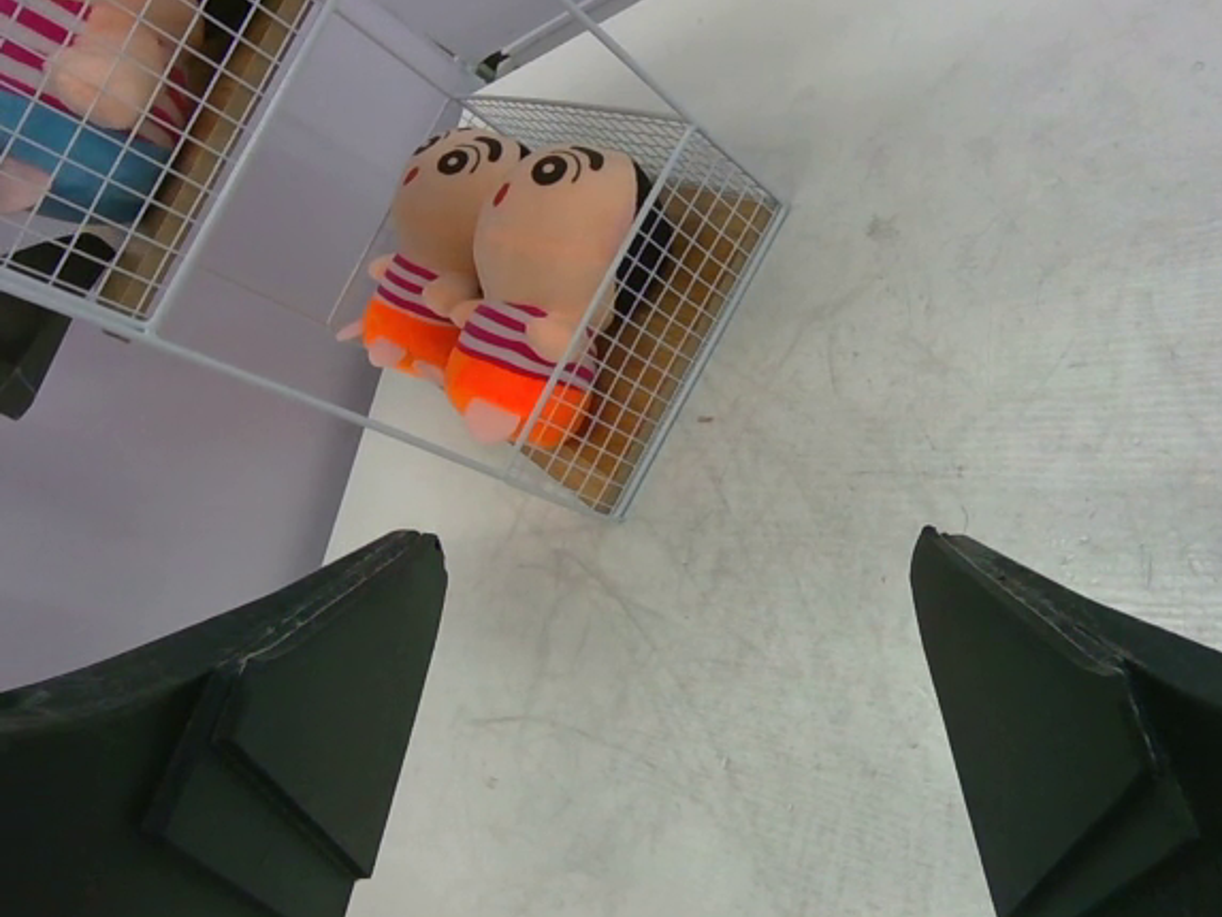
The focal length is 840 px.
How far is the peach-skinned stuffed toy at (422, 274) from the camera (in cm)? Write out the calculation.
Physical size ≈ 16.5 cm
Edge pixels: (387, 365), (480, 131)
Apparent size = √((480 - 387)² + (365 - 131)²) = 252 px
Distance from the camera = focal length × physical size / apparent size = 840 × 16.5 / 252 = 55.0 cm
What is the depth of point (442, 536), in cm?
57.4
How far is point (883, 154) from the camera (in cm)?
42.2
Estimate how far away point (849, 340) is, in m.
0.40
